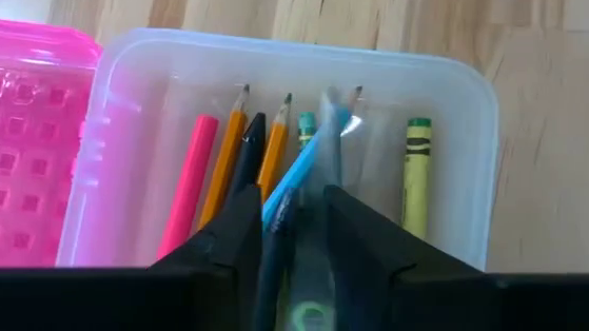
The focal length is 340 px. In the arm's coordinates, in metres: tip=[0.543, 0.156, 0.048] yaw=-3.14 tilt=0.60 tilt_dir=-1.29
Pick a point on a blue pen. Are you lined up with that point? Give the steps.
Blue pen: at (302, 166)
Going straight down, the gripper lands at: (302, 206)
Error right in the picture ≈ 0.000 m
Error up in the picture ≈ 0.015 m
Picture right, in the arm's axes = (cos(yaw), sin(yaw)) = (cos(-3.14), sin(-3.14)) = (-1.000, -0.002)
Picture up, in the arm's axes = (-sin(yaw), cos(yaw)) = (0.002, -1.000)
Move = error right × picture right + error up × picture up = 0.000 × (-1.000, -0.002) + 0.015 × (0.002, -1.000) = (0.000, -0.015) m
New position = tip + move = (0.543, 0.156) + (0.000, -0.015) = (0.543, 0.141) m
Length of the move = √(0.000² + (-0.015)²) = 0.015 m
Lined up (within 0.02 m)? 0.015 < 0.02, so yes
